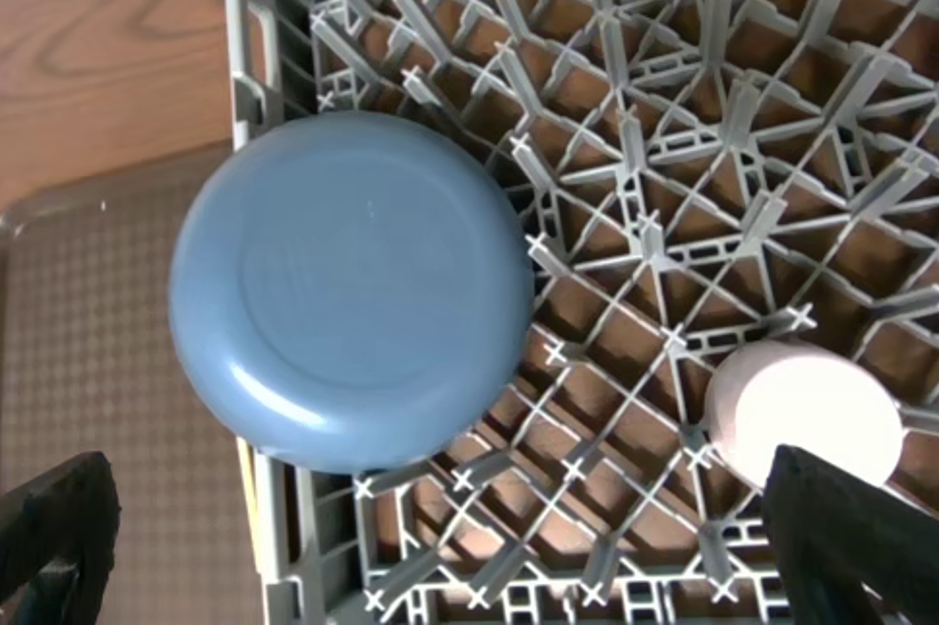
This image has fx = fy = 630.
### Would you mind estimating how wide the blue plate @ (355, 273) is, in millimetres? No need to be exact. Number only.
178

### What distance separates the blue plate @ (355, 273) from the camera, in millimetres? No need to be exact. Number only.
304

